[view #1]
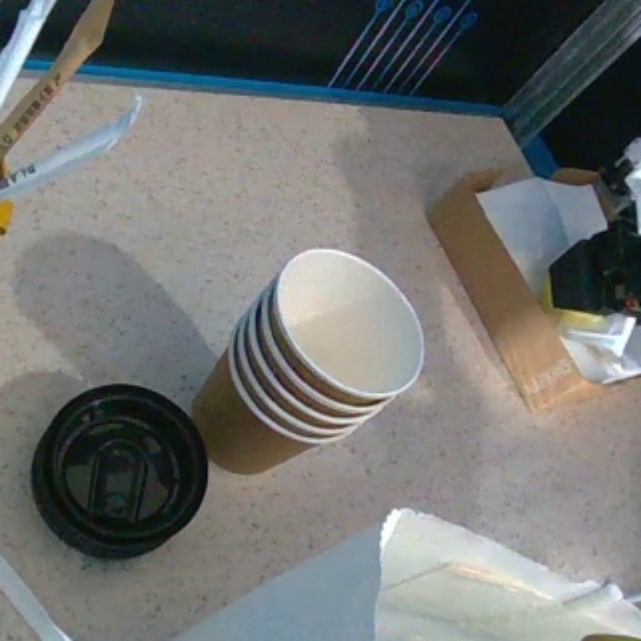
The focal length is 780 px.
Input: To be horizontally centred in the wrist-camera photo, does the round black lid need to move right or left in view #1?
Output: Right.
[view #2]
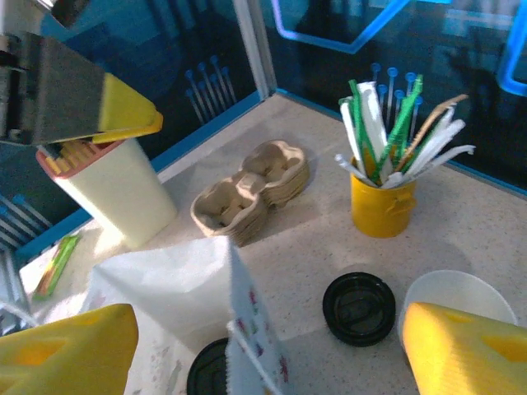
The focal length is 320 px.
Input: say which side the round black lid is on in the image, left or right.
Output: Right.
